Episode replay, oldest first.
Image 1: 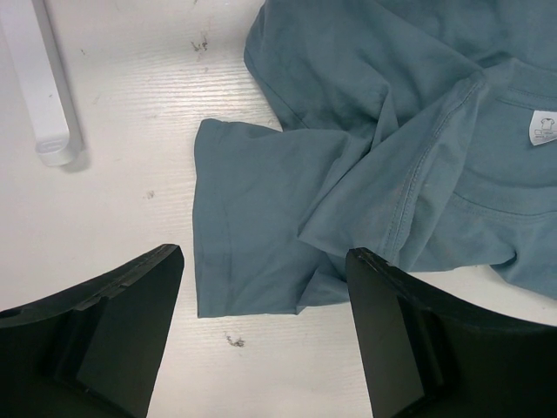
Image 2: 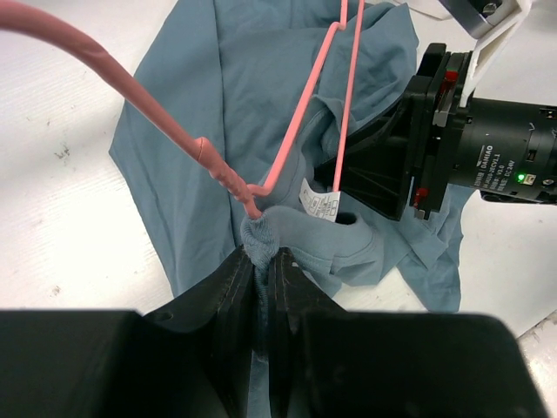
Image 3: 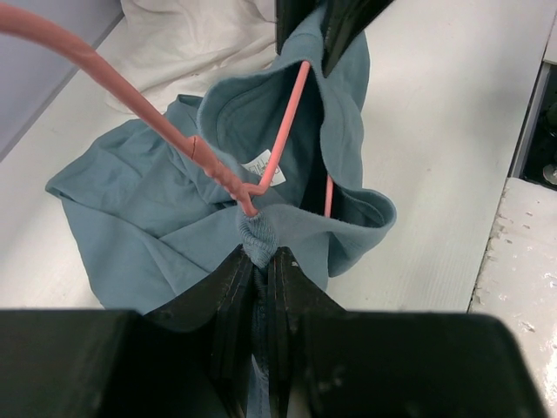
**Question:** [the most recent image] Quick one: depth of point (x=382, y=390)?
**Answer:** The depth is 2.9 cm.

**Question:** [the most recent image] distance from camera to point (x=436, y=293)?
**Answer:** 39.4 cm, roughly.

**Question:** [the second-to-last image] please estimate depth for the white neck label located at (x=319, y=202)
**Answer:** I'd estimate 20.6 cm.

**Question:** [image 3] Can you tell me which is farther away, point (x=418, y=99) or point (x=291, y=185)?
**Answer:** Point (x=418, y=99).

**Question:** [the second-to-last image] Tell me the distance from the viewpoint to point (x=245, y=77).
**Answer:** 34.9 cm, roughly.

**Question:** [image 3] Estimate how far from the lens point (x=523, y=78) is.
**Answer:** Approximately 48.8 cm.

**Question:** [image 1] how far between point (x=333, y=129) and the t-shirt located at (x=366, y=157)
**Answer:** The distance is about 4.1 cm.

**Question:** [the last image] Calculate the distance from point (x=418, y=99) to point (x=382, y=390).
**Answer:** About 54.0 cm, straight-line.

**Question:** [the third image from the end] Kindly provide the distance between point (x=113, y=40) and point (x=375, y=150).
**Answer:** Roughly 24.1 cm in a straight line.

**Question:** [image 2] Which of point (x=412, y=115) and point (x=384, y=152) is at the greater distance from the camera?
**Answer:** Point (x=384, y=152) is the farther one.

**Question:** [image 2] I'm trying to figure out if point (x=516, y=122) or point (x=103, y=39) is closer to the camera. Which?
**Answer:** Point (x=516, y=122) is closer to the camera.

